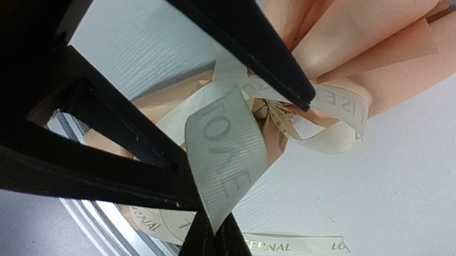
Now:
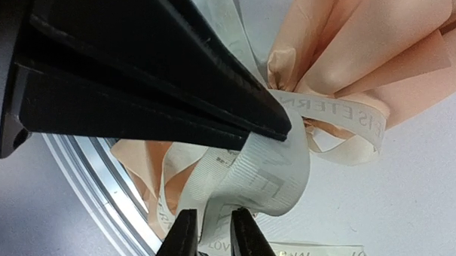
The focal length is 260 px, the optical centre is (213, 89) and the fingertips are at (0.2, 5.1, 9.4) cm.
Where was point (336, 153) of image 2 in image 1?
[317, 140]
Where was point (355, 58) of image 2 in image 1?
[340, 41]
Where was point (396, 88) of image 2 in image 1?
[380, 75]
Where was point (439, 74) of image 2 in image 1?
[424, 62]
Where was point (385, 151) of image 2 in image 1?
[366, 141]
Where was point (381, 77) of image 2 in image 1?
[365, 62]
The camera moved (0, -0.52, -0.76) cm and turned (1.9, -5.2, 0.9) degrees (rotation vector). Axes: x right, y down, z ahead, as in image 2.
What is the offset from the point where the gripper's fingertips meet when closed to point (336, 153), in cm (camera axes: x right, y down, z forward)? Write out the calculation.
In image 1: (317, 140)
Lens distortion: too large to triangulate
Depth: about 16.7 cm
Right of the camera: about 8.8 cm
Down from the camera: about 4.5 cm
Offset = (right, down, depth) - fingertips = (8.8, 4.5, 16.7) - (0.2, 5.1, 9.4) = (8.6, -0.6, 7.3) cm
Is that point where the fingertips would close? no
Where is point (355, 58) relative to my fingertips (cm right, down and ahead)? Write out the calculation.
In image 1: (340, 41)
Lens distortion: too large to triangulate
Depth: about 12.8 cm
Right of the camera: about 7.8 cm
Down from the camera: about -1.7 cm
Offset = (right, down, depth) - fingertips = (7.8, -1.7, 12.8) - (0.2, 5.1, 9.4) = (7.6, -6.8, 3.4) cm
Is that point where the fingertips would close? no
